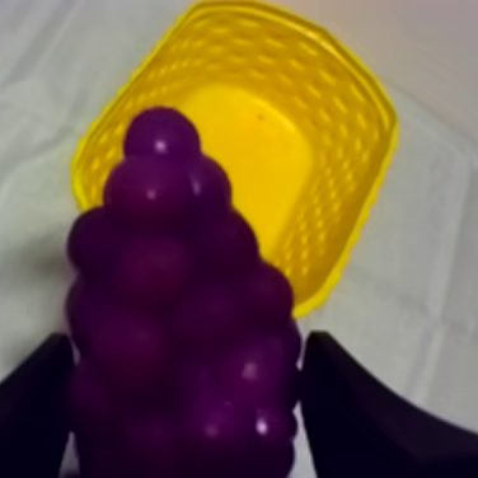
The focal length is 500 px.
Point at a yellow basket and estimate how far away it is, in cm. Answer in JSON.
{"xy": [280, 97], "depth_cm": 41.5}
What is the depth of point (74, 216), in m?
0.374
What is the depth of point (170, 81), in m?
0.365
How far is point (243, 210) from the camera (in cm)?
40.2
